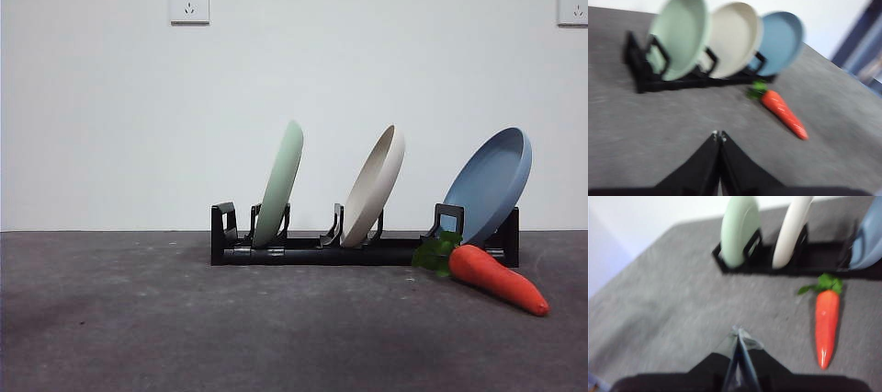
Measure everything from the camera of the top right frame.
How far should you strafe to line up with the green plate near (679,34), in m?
Roughly 0.087 m to the left for the green plate near (679,34).

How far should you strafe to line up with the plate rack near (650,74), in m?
Roughly 0.139 m to the left for the plate rack near (650,74).

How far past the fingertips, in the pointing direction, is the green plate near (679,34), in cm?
Something like 44.0 cm.

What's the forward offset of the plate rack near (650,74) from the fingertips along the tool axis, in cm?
Approximately 36.3 cm.

